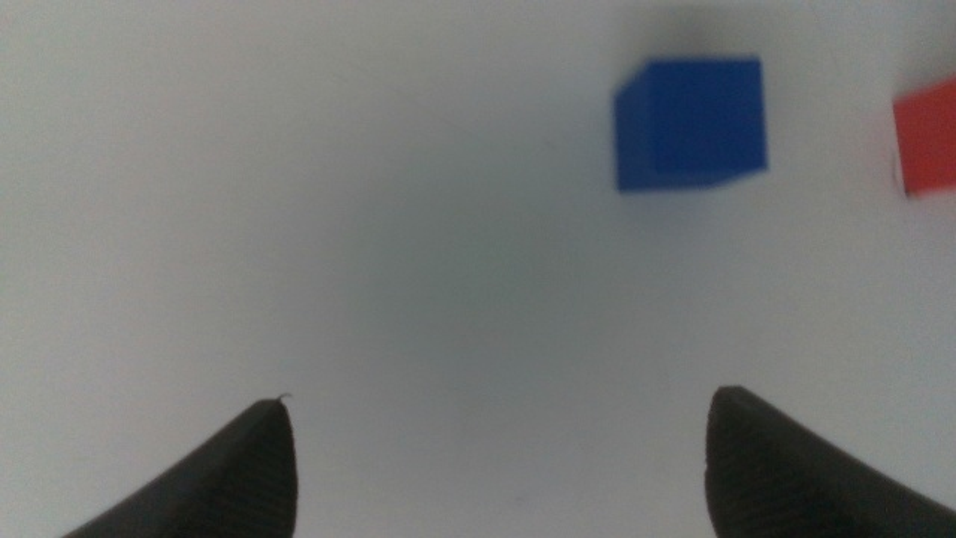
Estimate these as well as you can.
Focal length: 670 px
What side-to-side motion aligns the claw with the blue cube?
right 8 cm

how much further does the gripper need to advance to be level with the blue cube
about 17 cm

